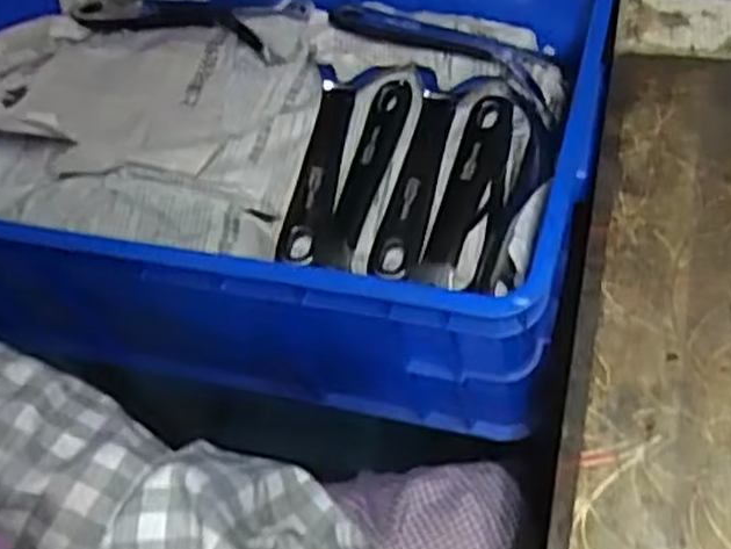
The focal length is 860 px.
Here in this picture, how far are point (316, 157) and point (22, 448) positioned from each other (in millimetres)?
351

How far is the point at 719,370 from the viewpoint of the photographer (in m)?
0.414

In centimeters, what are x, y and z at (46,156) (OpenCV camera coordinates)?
(-24.7, -9.6, 71.2)

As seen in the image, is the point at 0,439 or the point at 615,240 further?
the point at 615,240

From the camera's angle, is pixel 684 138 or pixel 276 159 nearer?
pixel 684 138

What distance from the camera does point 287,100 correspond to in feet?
2.328

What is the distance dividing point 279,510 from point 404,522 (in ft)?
0.813

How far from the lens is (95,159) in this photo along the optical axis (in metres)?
0.673

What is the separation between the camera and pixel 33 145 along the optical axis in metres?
0.708

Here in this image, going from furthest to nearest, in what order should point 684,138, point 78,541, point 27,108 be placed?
1. point 27,108
2. point 684,138
3. point 78,541

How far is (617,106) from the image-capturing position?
0.502m

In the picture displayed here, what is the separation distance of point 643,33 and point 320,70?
0.975 feet

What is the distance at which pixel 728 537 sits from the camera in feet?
1.242

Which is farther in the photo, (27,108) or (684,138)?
(27,108)

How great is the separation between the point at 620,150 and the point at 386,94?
255 millimetres

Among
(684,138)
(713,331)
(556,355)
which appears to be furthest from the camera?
(556,355)

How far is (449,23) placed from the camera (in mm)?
730

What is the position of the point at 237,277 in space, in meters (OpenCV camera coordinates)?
(-0.074, 0.000, 0.528)

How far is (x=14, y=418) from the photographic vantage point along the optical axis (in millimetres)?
372

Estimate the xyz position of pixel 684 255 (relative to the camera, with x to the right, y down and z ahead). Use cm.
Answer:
(17.3, -0.9, 44.9)

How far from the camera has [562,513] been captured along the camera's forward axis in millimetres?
397

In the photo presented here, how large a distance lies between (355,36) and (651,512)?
495 millimetres

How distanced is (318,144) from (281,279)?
0.644 ft
